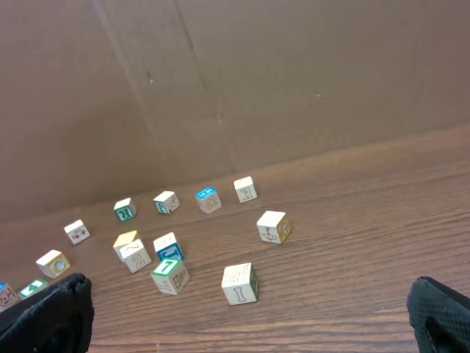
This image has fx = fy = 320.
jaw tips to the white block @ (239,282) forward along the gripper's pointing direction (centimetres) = 17.9
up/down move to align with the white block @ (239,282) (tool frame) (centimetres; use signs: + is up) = -16.5
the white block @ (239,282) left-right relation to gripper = left
